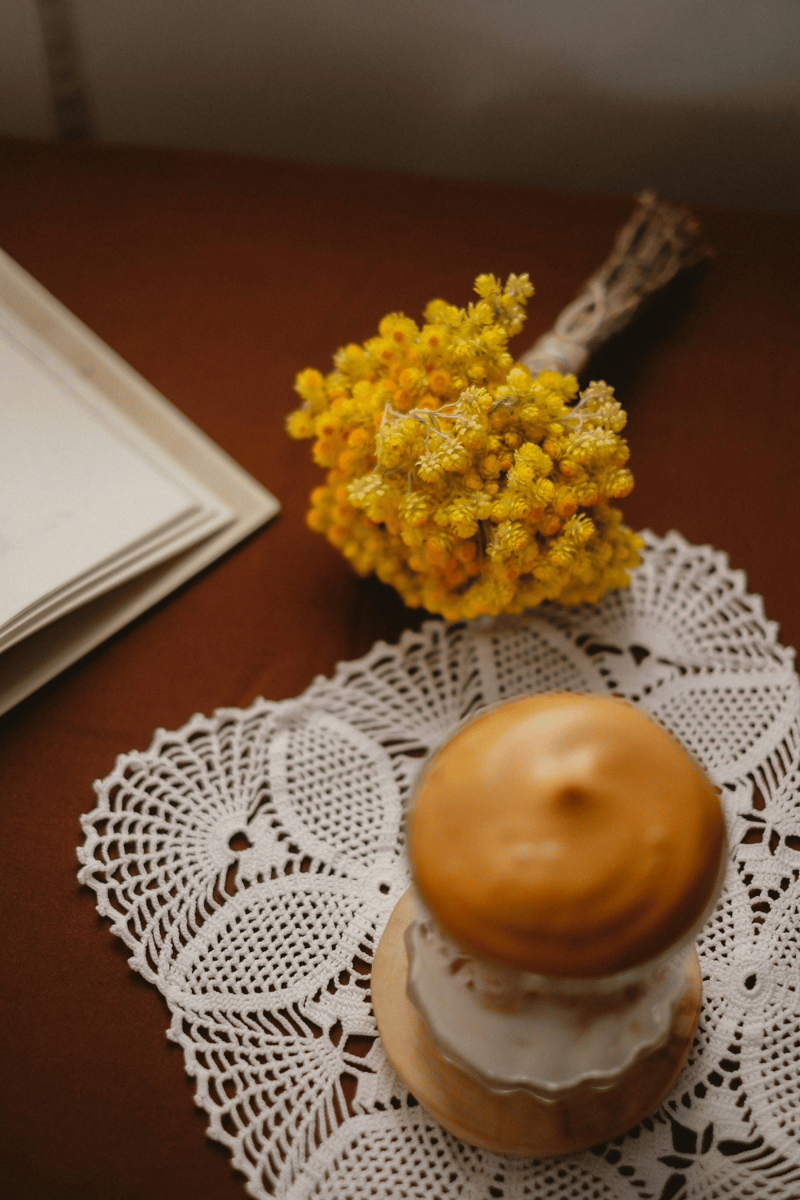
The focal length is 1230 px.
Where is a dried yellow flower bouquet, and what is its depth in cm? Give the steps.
Position in the image: (466, 465)
Edges: (335, 362), (625, 585)
Size in pixels = √((625 - 335)² + (585 - 362)²) = 366 px
Actual size ≈ 10.5 cm
Depth = focal length × actual size / size in pixels = 1230 × 10.5 / 366 = 35.3 cm
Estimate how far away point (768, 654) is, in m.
0.381
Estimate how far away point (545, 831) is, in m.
0.262
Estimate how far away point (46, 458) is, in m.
0.409
